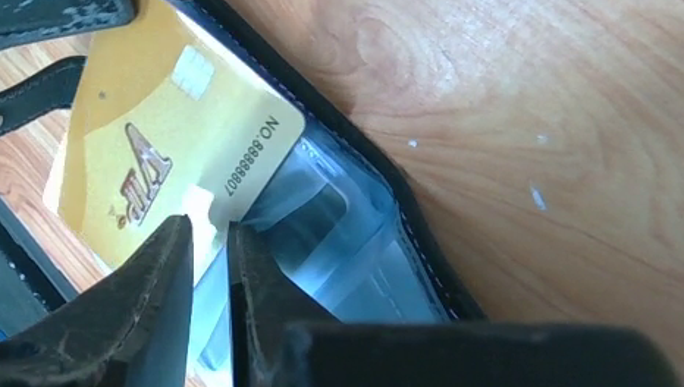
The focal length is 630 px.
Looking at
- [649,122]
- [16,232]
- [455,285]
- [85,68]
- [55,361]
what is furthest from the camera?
[16,232]

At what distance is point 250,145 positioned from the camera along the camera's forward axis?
0.437 feet

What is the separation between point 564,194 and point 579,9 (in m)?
0.031

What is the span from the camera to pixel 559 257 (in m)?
0.119

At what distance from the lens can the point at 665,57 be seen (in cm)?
9.8

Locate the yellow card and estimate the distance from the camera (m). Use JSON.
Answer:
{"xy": [176, 138], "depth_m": 0.143}

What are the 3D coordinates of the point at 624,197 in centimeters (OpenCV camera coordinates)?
(4.4, 0.0, 10.9)

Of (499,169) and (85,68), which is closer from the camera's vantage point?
(499,169)

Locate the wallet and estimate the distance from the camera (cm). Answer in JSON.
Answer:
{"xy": [354, 205], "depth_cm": 12.8}

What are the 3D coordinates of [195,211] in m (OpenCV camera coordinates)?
(-0.035, 0.004, 0.148)

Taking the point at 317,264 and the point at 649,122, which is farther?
the point at 317,264

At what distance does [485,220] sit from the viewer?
12.5 cm

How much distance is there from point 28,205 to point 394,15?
7.40 inches

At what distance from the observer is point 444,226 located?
131 mm

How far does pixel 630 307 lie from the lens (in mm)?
116

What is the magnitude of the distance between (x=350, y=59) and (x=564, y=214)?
49 millimetres

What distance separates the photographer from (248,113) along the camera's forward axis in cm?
13.0

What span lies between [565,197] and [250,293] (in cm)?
5.6

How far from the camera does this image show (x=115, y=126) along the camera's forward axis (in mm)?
152
